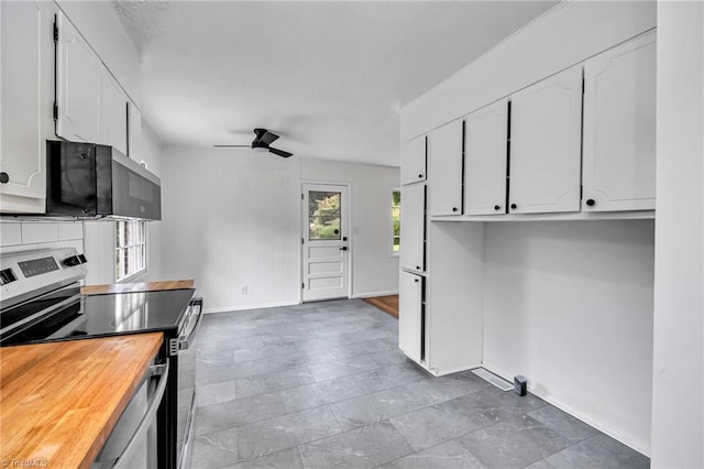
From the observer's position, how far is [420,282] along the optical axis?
8.79 feet

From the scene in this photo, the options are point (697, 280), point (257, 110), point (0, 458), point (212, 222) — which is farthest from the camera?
point (212, 222)

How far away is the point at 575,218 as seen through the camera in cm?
158

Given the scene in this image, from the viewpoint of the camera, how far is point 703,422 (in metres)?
0.93

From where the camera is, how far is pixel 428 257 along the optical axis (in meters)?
2.59

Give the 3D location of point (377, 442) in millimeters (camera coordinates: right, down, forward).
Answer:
(153, 1227, 1854)

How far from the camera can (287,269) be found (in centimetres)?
499

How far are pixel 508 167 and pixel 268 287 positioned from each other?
3917 mm

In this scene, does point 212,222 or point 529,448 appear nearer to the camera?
point 529,448

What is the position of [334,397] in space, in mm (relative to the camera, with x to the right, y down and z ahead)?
(-127, 1215, 2330)

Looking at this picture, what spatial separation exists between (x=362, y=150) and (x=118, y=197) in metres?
3.66

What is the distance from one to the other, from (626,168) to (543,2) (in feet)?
3.11

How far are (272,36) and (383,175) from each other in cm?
390

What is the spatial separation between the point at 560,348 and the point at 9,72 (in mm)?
3025

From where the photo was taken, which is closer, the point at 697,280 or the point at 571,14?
the point at 697,280

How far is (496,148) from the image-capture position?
6.60 feet

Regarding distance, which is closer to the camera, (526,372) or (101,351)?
(101,351)

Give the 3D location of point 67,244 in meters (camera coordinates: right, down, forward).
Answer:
(-1.52, 0.06, 1.68)

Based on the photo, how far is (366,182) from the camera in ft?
18.0

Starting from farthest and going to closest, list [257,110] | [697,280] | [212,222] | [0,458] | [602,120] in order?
[212,222], [257,110], [602,120], [697,280], [0,458]

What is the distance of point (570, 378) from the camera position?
7.00 feet

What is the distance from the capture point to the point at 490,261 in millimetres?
2727

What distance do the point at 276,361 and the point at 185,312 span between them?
5.45ft
